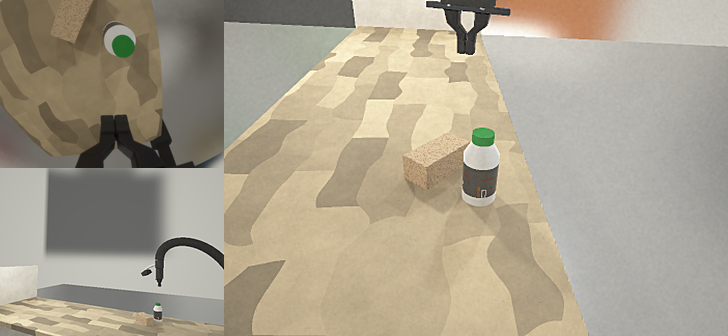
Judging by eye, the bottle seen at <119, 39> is 16.7 cm from the camera.
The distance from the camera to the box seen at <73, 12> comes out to 19.4 cm.
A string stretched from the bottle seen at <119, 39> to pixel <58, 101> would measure 26.0 cm.
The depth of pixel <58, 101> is 34.4 cm.
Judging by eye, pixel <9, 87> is 30.2 cm from the camera.
